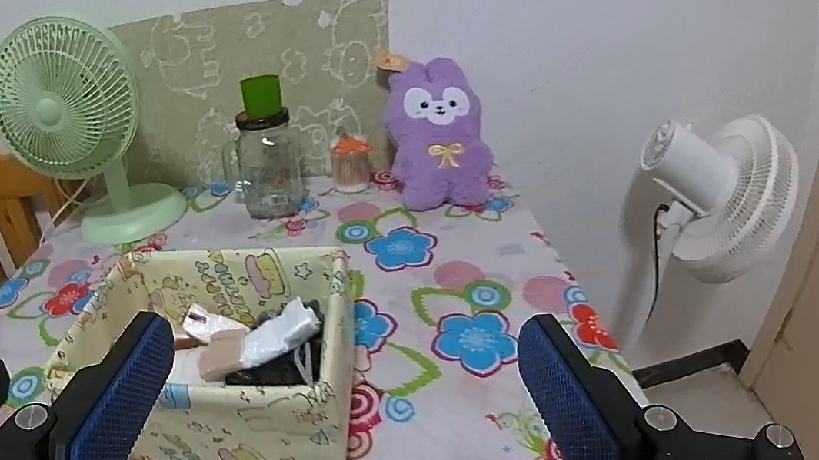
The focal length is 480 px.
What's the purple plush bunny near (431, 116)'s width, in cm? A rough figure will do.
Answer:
That'd be about 12 cm.
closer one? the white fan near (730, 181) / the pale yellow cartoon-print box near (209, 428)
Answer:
The pale yellow cartoon-print box is the nearer one.
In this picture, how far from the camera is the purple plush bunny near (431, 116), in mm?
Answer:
Its depth is about 615 mm.
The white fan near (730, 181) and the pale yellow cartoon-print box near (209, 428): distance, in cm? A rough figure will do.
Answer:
They're about 75 cm apart.
